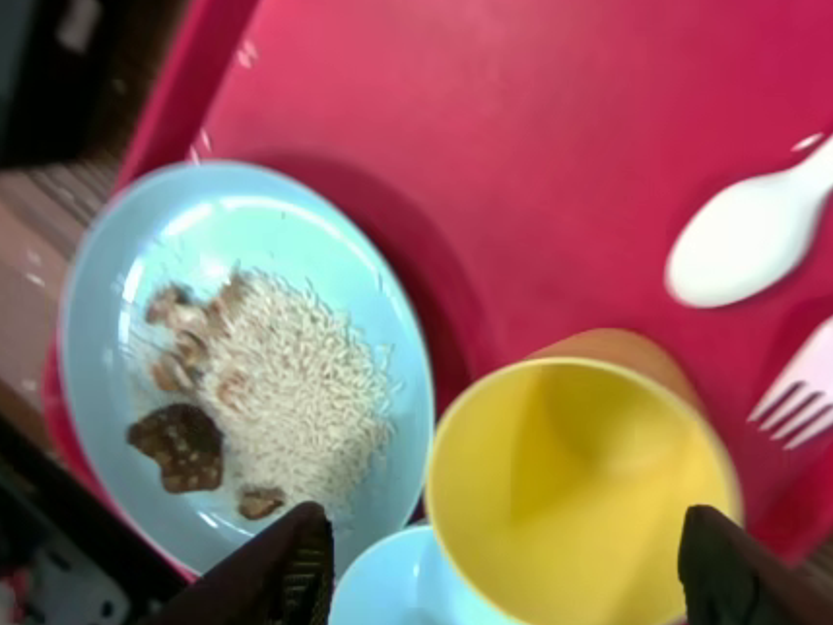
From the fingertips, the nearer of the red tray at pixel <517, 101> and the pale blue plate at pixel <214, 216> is the red tray.
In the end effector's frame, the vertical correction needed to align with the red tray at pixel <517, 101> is 0.043 m up.
